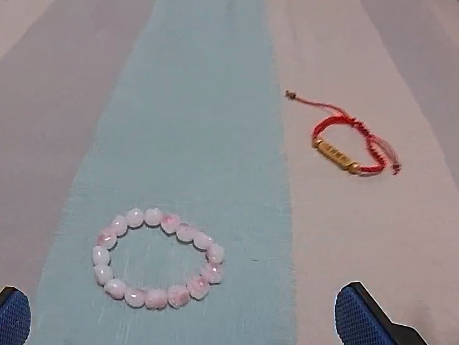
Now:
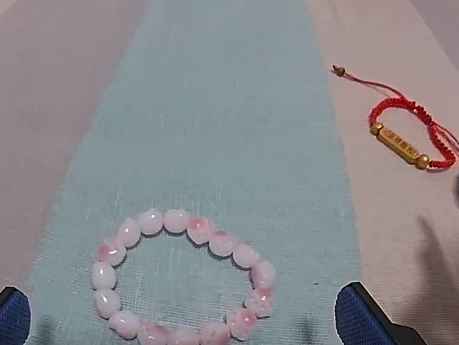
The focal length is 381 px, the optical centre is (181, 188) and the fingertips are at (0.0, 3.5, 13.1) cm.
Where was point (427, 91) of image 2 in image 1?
[370, 107]
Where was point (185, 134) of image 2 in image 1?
[162, 151]
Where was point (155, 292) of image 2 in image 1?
[138, 266]
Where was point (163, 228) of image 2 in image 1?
[144, 222]
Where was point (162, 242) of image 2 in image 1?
[143, 232]
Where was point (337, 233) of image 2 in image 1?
[276, 224]
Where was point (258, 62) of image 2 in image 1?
[224, 90]
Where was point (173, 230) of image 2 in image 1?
[151, 223]
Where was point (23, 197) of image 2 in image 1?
[39, 201]
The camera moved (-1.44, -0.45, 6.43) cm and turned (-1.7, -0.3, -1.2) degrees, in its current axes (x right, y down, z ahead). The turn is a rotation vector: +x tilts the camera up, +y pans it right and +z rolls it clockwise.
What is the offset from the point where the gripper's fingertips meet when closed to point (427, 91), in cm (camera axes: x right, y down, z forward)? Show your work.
In image 1: (370, 107)
Lens distortion: too large to triangulate
Estimated depth ≈ 24.5 cm
Right of the camera ≈ 19.1 cm
Down from the camera ≈ -7.6 cm
Offset = (right, down, depth) - fingertips = (19.1, -7.6, 24.5) - (0.0, 3.5, 13.1) = (19.1, -11.1, 11.4) cm
Would the fingertips close on that exact spot? no
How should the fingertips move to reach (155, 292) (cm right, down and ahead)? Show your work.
In image 1: (138, 266)
Lens distortion: small
Corrected for the turn = (138, 266) rotated by (1.7, 0.3, 1.2) degrees = (139, 253)
Parallax in y = 253 - 292 = -39 px
Pixels from centre = 253 - 188 = 65 px
Depth = (focal length * move down - pixels from centre * move ahead) / parallax = (381 * (-0.45) - 65 * 6.43) / (-39) = (-171.45 - 417.95) / (-39) = -589.4 / (-39) = 15.1 cm
Right of the camera = (x - centre x) * depth / focal length = (155 - 181) * 15.1 / 381 = -1.0 cm
Down from the camera = (y - centre y) * depth / focal length = (292 - 188) * 15.1 / 381 = 4.1 cm
Offset = (right, down, depth) - fingertips = (-1.0, 4.1, 15.1) - (0.0, 3.5, 13.1) = (-1.0, 0.6, 2.0) cm
Would the fingertips close on that exact spot? no
